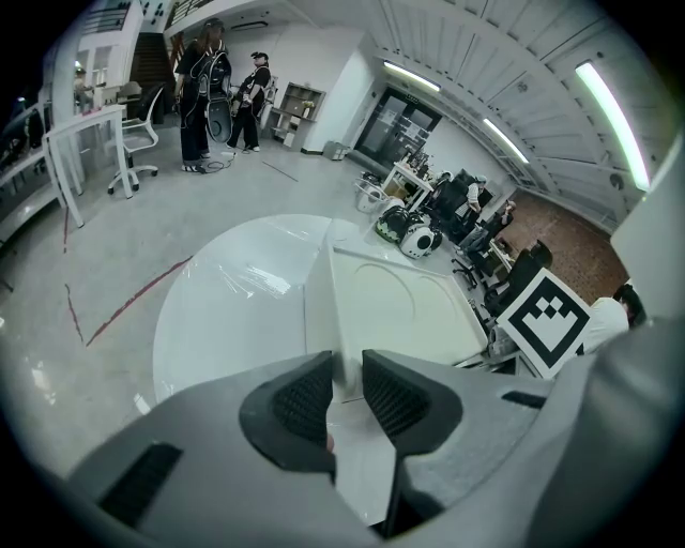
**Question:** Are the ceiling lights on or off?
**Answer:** On

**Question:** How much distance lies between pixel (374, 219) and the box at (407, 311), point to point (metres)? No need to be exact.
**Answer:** About 2.1 metres.

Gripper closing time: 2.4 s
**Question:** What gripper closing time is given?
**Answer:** The gripper closing time is 2.4 s.

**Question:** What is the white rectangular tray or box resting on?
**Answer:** A round white table

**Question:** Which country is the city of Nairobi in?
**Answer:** Kenya

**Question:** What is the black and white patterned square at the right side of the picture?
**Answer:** A printed square marker

